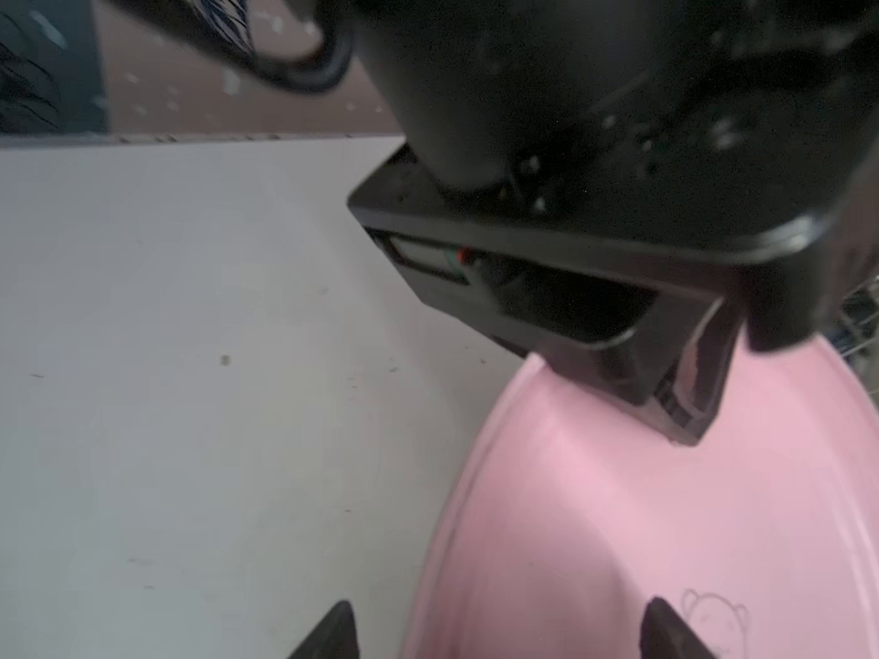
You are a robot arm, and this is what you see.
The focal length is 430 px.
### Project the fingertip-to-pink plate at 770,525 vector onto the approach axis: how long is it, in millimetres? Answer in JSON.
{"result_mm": 48}

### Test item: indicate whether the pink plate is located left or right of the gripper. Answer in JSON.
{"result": "right"}

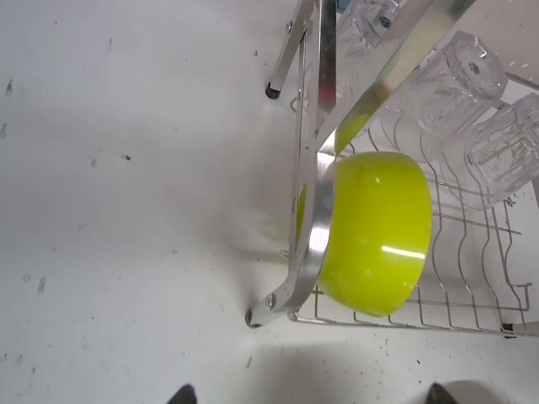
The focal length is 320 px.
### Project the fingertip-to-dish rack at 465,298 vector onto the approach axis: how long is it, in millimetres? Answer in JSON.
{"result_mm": 232}

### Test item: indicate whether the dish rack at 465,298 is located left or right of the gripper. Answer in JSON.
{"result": "right"}

